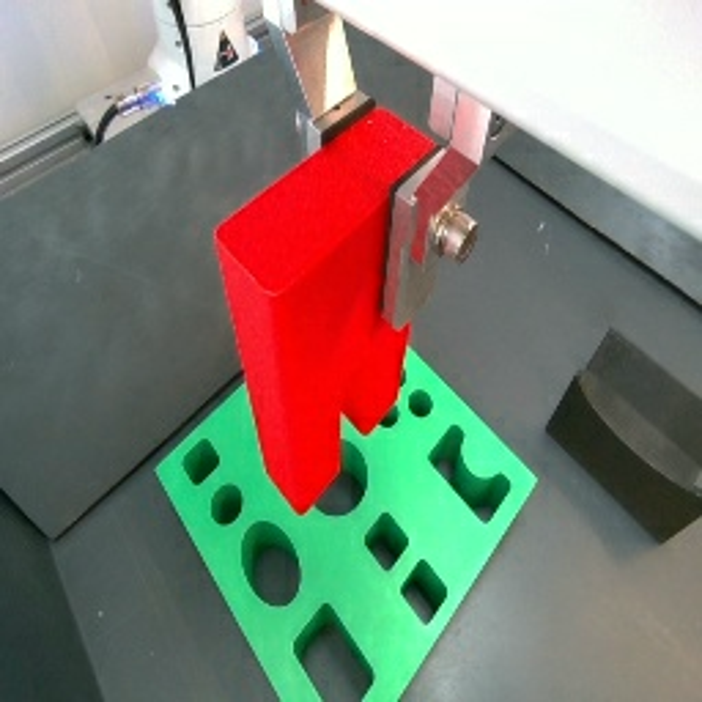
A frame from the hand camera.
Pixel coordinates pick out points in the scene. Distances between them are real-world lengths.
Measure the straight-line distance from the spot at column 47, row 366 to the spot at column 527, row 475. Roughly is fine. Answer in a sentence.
The estimated distance from the spot at column 527, row 475 to the spot at column 47, row 366 is 41cm.

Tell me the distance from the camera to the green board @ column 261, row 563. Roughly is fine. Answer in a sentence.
The green board @ column 261, row 563 has a depth from the camera of 37cm.

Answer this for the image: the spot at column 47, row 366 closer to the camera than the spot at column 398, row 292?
no

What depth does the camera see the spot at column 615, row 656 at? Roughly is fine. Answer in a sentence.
The depth at the spot at column 615, row 656 is 34cm.

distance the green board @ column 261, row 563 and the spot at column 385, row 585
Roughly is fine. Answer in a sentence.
Taking depth into account, the green board @ column 261, row 563 and the spot at column 385, row 585 are 12cm apart.

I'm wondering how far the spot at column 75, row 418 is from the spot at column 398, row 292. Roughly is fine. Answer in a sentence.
From the spot at column 398, row 292 to the spot at column 75, row 418 it is 35cm.

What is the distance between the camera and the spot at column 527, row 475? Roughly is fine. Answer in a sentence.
The spot at column 527, row 475 appears at a camera distance of 35cm.

